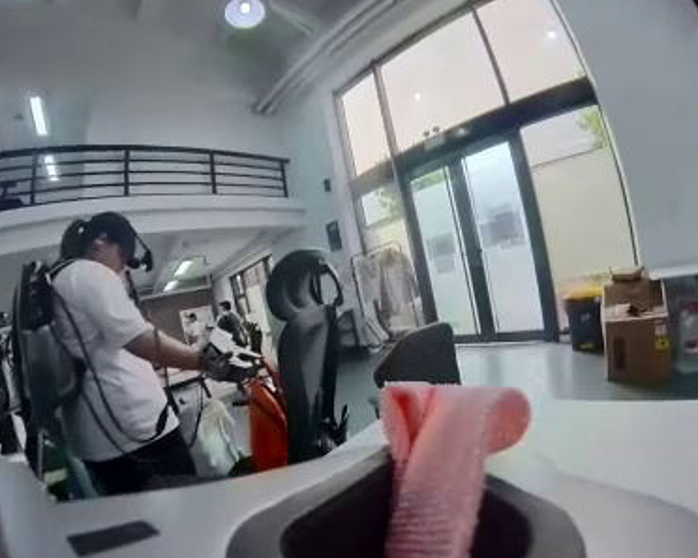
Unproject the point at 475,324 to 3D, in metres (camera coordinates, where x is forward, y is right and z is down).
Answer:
(3.221, 1.552, 0.551)

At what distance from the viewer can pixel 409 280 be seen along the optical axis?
11.881 ft

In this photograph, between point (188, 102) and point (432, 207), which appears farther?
point (188, 102)

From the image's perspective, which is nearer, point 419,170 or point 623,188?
point 623,188

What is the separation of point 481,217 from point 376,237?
63.58 inches

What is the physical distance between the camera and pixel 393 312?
342.5cm

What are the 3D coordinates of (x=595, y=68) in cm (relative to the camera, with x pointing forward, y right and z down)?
(173.2, 218.2, -211.3)

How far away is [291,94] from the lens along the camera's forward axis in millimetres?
4676

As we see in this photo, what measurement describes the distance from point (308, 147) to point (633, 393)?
17.311 ft

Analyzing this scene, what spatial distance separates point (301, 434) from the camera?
56.7 cm

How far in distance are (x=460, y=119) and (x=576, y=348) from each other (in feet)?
9.72

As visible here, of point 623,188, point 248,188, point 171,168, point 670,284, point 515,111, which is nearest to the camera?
point 670,284

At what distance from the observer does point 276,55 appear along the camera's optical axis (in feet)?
16.05

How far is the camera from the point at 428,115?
11.163ft

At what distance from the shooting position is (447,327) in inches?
45.73

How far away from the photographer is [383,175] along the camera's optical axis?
397.7 cm

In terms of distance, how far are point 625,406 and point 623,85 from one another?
10.180 ft

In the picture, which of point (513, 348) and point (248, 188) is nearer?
point (513, 348)

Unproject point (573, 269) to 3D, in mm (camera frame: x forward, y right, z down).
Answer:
(2351, 2287, -143)

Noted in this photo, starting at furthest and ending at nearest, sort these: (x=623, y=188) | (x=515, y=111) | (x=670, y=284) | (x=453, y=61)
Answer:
(x=453, y=61), (x=515, y=111), (x=623, y=188), (x=670, y=284)

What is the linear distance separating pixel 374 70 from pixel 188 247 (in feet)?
14.27

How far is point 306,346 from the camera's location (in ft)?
1.99

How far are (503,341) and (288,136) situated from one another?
4986 millimetres
